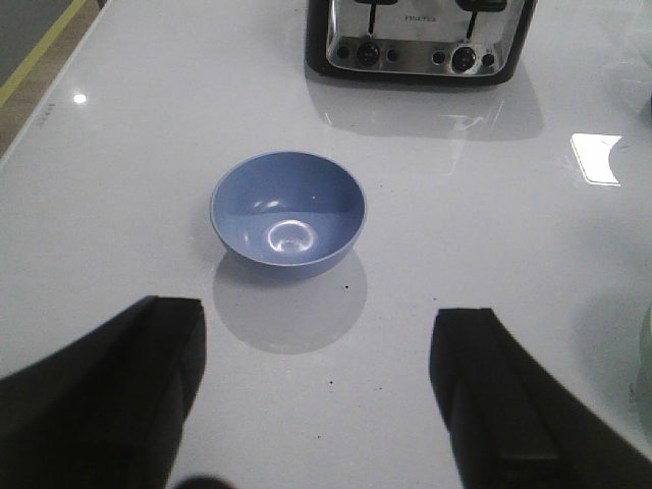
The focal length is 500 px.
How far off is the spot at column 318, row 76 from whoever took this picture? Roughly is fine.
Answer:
65cm.
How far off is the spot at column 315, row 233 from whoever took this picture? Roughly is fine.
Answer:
47cm.
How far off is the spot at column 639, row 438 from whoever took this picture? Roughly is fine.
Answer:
37cm.
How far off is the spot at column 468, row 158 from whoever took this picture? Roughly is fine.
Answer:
56cm.
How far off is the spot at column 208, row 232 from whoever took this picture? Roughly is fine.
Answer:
48cm.
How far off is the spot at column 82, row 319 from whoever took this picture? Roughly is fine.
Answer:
41cm.
